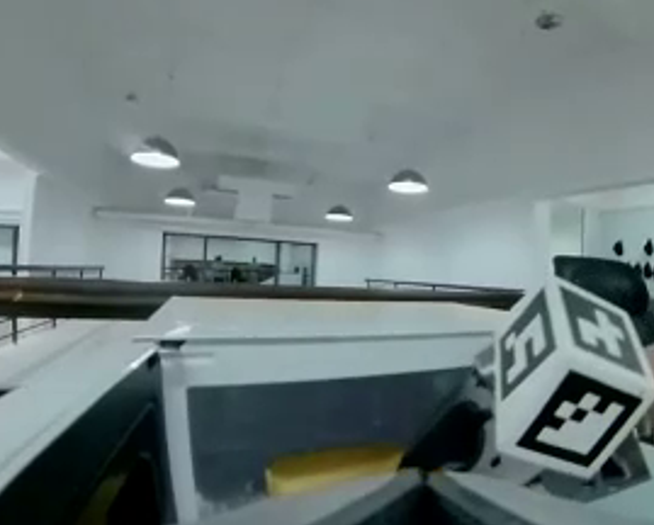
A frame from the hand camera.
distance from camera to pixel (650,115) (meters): 2.6
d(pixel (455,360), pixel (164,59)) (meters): 4.5
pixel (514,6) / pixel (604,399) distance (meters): 3.6
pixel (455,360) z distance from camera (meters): 0.3
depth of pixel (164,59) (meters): 3.7
